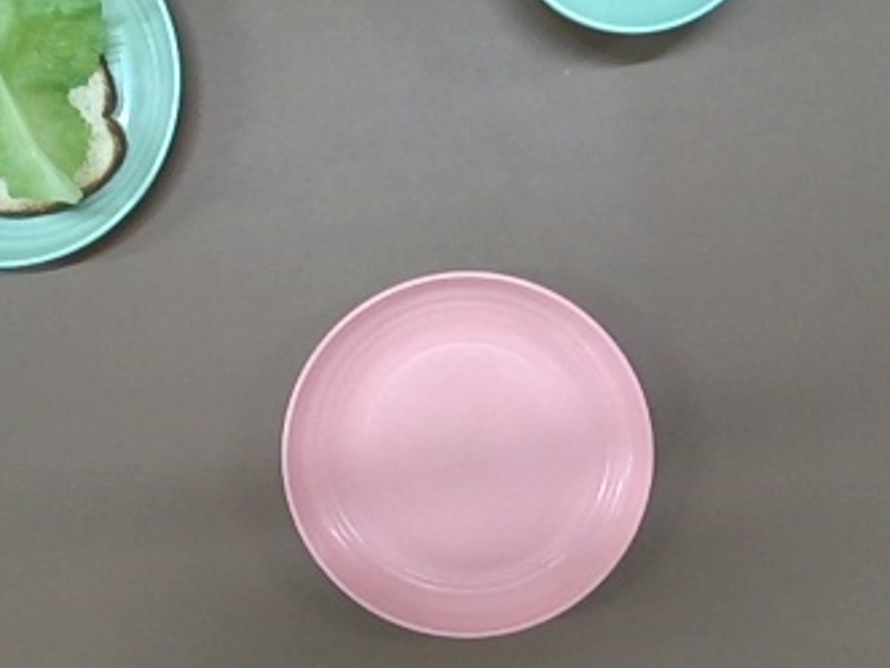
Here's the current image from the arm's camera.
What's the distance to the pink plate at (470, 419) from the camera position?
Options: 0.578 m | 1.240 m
0.578 m
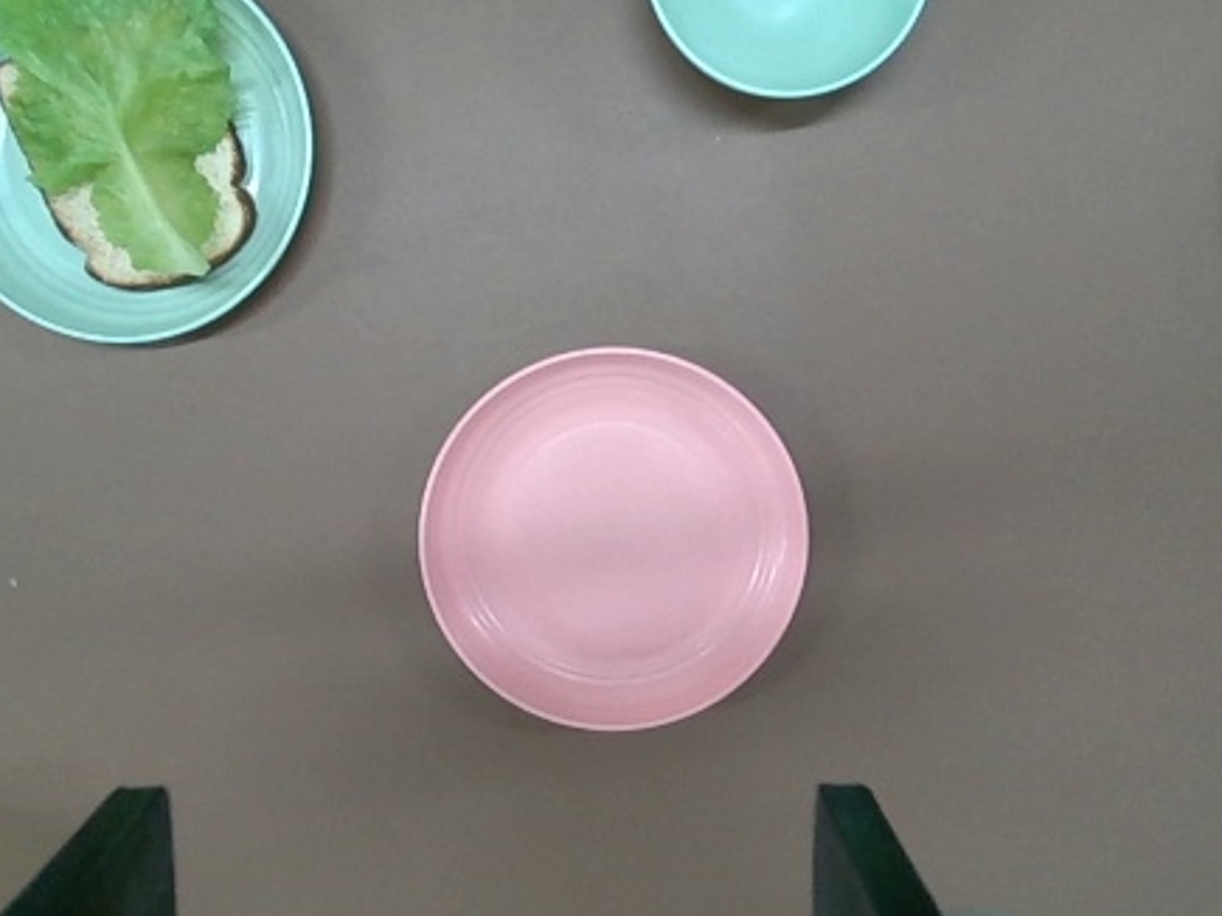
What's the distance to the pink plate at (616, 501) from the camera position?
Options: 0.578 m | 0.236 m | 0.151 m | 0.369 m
0.578 m
